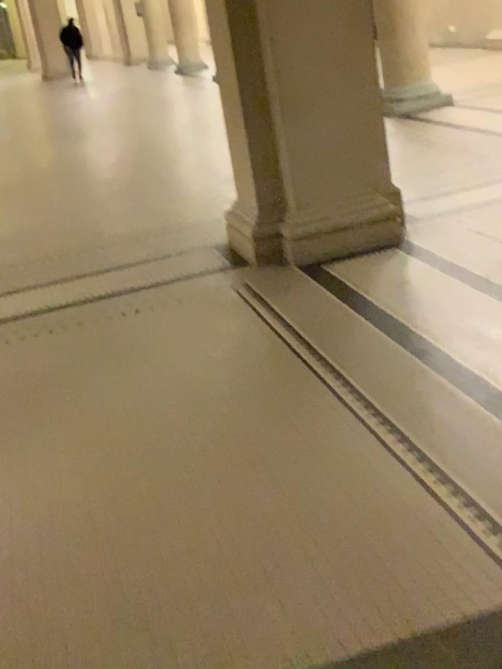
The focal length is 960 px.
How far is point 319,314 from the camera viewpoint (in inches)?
189

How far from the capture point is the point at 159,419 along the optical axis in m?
3.90

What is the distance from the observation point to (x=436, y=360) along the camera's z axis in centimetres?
399

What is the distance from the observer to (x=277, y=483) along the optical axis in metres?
3.24

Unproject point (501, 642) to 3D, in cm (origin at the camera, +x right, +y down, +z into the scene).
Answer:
(59, 73, 236)

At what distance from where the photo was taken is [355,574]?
8.85 feet

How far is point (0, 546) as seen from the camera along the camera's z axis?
3.14 metres

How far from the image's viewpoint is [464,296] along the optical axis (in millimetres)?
4662

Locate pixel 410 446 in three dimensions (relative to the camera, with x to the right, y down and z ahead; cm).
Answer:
(54, 38, 332)

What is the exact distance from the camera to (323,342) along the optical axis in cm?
442

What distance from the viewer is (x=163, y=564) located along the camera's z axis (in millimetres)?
2890

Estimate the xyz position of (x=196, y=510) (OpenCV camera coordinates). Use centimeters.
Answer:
(-18, 56, 316)
